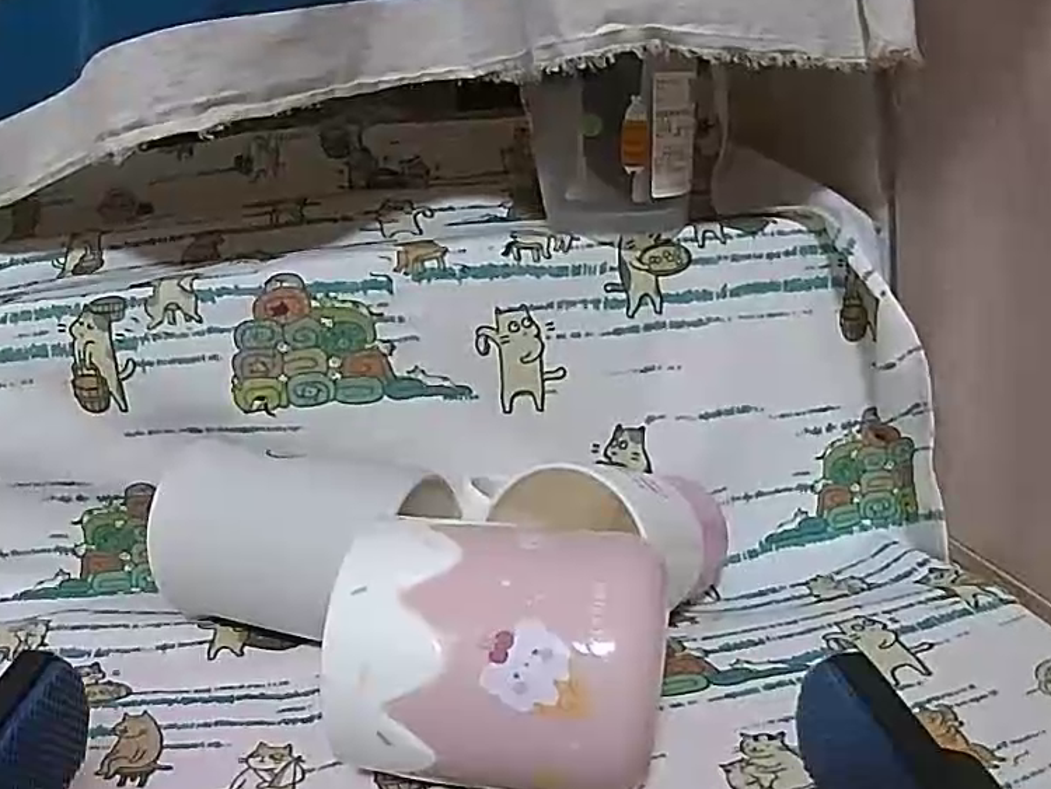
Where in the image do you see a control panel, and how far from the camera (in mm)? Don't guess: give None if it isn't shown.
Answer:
None
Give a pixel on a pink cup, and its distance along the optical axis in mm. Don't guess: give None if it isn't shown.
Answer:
column 502, row 677, 220 millimetres
